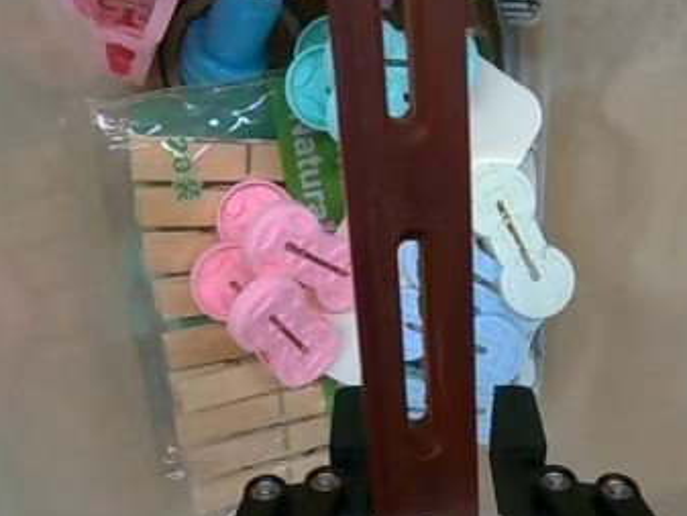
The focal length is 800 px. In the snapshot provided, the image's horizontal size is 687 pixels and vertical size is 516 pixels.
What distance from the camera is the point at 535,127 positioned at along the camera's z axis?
10.42 inches

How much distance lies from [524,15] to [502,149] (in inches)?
1.76

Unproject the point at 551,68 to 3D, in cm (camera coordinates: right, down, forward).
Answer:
(7.5, -6.8, 29.1)

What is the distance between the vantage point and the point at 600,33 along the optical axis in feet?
0.946

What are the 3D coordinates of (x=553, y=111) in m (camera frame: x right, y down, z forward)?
(0.077, -0.054, 0.297)

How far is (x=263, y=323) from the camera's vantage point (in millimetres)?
241

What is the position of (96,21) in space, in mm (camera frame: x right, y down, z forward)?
(-73, -70, 248)

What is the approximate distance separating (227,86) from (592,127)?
0.137 meters

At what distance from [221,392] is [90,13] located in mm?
124

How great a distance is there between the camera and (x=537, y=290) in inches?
10.12

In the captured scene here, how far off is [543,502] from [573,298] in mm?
188

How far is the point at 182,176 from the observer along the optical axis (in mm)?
250

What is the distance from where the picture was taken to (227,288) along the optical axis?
0.251 metres

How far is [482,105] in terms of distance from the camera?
0.260m

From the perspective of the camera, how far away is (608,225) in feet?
1.025

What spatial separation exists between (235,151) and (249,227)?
3.3 centimetres

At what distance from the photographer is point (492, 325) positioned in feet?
0.849
